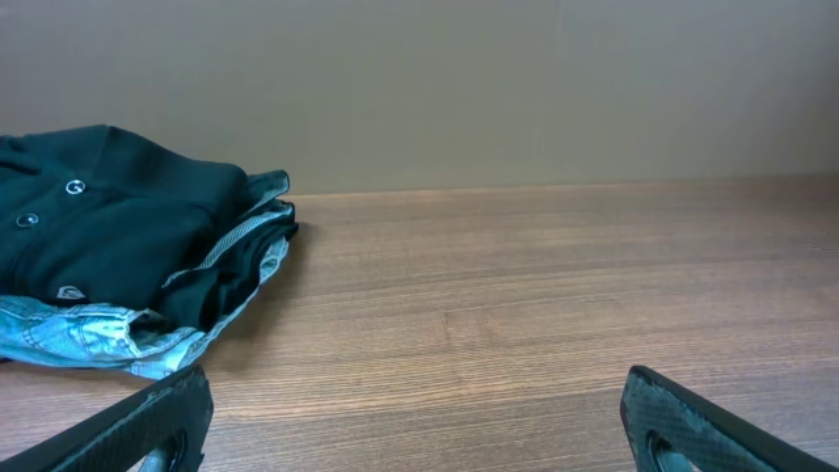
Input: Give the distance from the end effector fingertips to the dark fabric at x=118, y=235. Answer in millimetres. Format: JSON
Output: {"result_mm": 285}
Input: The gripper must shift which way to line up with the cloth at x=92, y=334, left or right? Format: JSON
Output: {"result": "left"}
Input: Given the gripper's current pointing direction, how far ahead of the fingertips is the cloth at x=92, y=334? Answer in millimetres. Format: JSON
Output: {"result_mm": 151}
